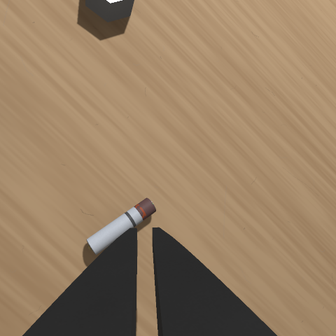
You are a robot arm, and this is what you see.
Say the depth of pixel (132, 84). Use a full sentence.
From the lens, pixel (132, 84) is about 0.166m away.
What's the camera depth reading for pixel (241, 271)? Use a full sentence.
The camera is separated from pixel (241, 271) by 0.172m.
what is distance of pixel (259, 181) to the camera
Use a full sentence.
In this image, the depth of pixel (259, 181) is roughly 0.189m.
What distance separates the battery at (120, 225) from the camera? Use a full sentence.
The distance between the lens and the battery at (120, 225) is 0.138m.
Given 0.2m, is pixel (60, 203) nearer the camera than that? Write 1 for yes and 0 for no.
1
Compute the depth of pixel (143, 121) in camera coordinates. Use a full sentence.
The camera is separated from pixel (143, 121) by 0.165m.
